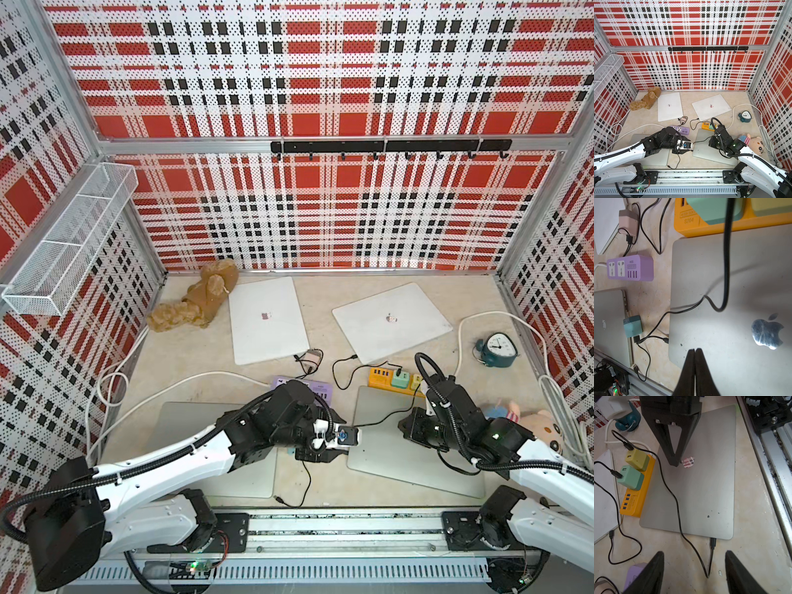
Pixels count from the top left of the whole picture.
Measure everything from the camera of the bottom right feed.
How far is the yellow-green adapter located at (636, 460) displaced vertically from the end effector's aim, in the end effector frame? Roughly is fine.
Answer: Up 4 cm.
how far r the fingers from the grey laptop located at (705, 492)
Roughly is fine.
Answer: Approx. 15 cm.
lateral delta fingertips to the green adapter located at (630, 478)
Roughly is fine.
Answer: Left 14 cm.
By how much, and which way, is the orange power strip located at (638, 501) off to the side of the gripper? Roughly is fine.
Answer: Left 13 cm.
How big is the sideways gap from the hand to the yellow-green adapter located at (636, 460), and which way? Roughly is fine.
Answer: Left 13 cm.
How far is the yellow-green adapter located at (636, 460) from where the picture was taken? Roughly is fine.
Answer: Approx. 26 cm.
